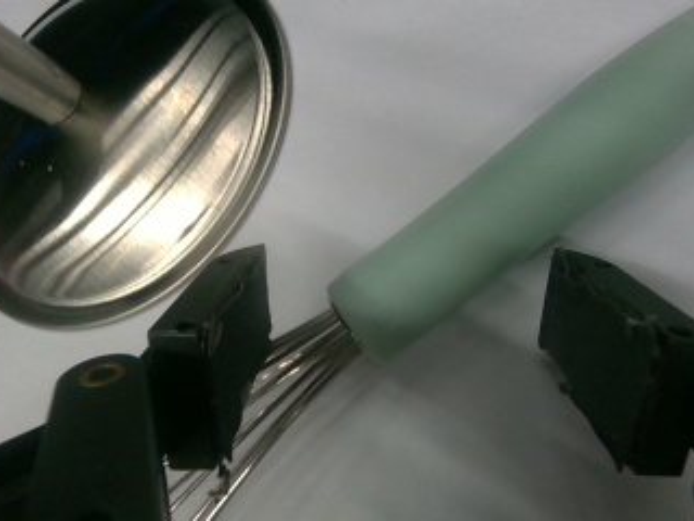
Q1. Need to know the nearer one: pixel (673, 424) or pixel (630, 244).
A1. pixel (673, 424)

Q2. What is the depth value of the pale green handle at pixel (551, 163)?
A2. roughly 4.2 inches

Q3. Estimate the distance that separates the pale green handle at pixel (551, 163) and pixel (406, 257).
A3. roughly 1.5 inches

